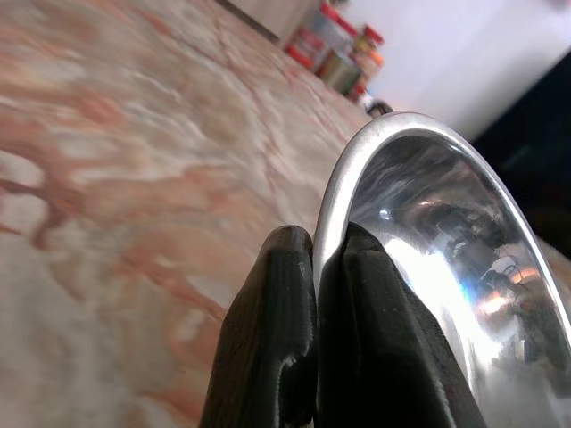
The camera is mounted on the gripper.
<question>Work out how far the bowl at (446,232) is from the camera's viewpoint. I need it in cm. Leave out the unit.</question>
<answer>17.7</answer>
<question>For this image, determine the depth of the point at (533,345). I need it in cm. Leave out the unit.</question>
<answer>17.0</answer>
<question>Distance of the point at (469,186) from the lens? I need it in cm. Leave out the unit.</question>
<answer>16.8</answer>
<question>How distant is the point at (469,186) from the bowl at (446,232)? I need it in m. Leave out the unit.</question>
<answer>0.025</answer>
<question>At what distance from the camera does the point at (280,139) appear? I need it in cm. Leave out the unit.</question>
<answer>46.9</answer>
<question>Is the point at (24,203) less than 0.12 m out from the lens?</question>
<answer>no</answer>
